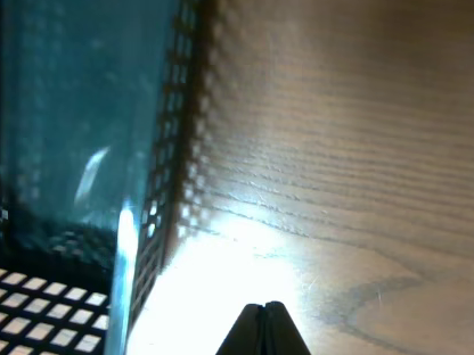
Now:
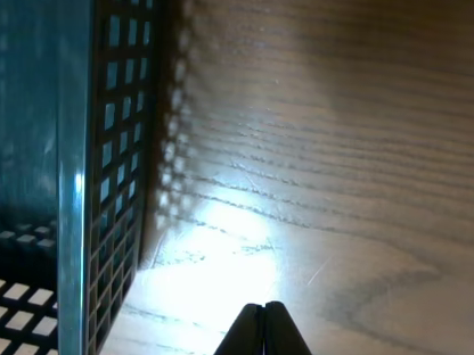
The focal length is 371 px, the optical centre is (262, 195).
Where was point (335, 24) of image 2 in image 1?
[329, 70]
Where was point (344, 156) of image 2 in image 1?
[338, 175]
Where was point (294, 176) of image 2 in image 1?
[296, 192]
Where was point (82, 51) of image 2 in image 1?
[154, 83]
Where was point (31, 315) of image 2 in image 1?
[69, 307]
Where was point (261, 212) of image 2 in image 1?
[268, 223]
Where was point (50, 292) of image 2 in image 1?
[84, 291]
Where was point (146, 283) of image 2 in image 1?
[165, 288]
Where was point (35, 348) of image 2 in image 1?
[74, 333]
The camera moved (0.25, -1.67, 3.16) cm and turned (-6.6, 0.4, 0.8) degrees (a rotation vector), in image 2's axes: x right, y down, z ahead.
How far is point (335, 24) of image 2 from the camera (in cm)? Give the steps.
Same point in image 1: (329, 70)
Lens distortion: small
With the camera's turn undone = (329, 70) rotated by (6.6, -0.4, -0.8) degrees = (327, 19)
Parallax in x = 327 - 335 = -8 px, too small to triangulate
Depth by eye ≈ 14.7 cm
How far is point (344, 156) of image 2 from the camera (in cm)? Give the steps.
Same point in image 1: (338, 175)
Lens distortion: small
With the camera's turn undone = (338, 175) rotated by (6.6, -0.4, -0.8) degrees = (336, 131)
Parallax in y = 131 - 156 = -25 px
Pixels from centre = 131 - 195 = -64 px
Depth = (focal length · move down - pixels from centre · move ahead) / parallax = (371 · (-1.67) - (-64) · 3.16) / (-25) = (-619.57 - (-202.24)) / (-25) = -417.33 / (-25) = 16.7 cm
